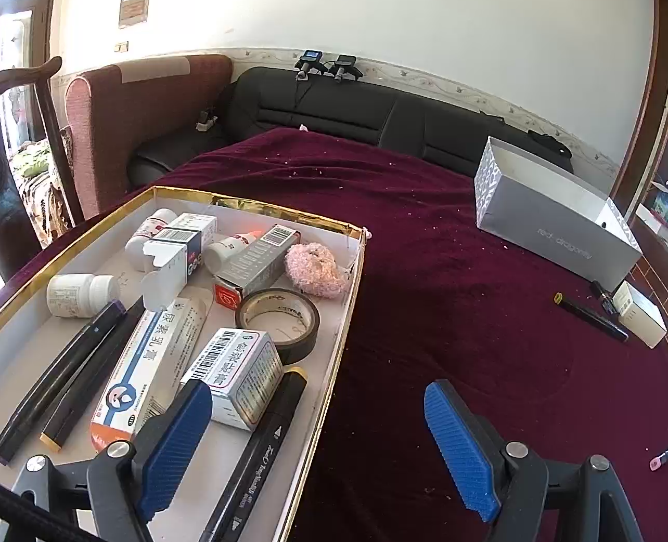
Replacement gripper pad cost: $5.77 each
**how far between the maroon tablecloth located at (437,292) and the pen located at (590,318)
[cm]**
23.6 centimeters

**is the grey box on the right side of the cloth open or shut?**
open at the top

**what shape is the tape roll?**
round, like a ring

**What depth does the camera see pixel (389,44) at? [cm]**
131.1 centimeters

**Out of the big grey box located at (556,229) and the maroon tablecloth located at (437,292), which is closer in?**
the maroon tablecloth

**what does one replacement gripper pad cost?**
$5.77

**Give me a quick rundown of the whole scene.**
A gold-rimmed white tray holding small cartons, white bottles, dark markers, a roll of tape and a fuzzy pink item sits on a dark maroon cloth. A grey box and a few loose items are on the right side of the cloth, with a black sofa against the wall behind. Two blue-padded gripper fingers show at the bottom.

